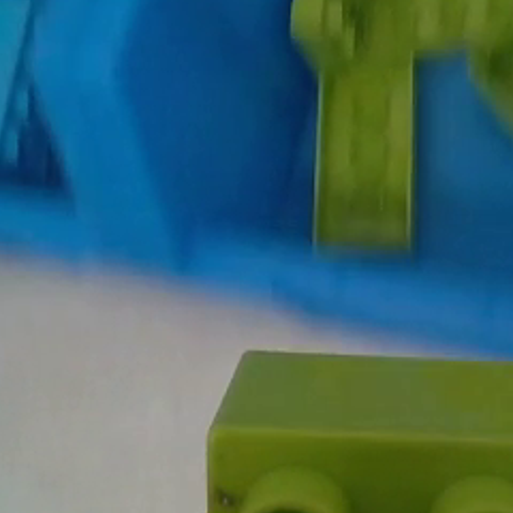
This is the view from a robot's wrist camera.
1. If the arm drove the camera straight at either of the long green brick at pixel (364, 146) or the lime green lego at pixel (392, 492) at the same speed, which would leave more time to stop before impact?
the long green brick
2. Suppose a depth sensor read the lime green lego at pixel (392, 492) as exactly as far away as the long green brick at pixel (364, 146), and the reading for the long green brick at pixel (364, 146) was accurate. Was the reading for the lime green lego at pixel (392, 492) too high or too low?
too high
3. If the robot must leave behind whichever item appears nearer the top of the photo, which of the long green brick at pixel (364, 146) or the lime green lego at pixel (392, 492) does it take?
the lime green lego
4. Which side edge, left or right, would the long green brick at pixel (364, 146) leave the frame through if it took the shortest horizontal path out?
right
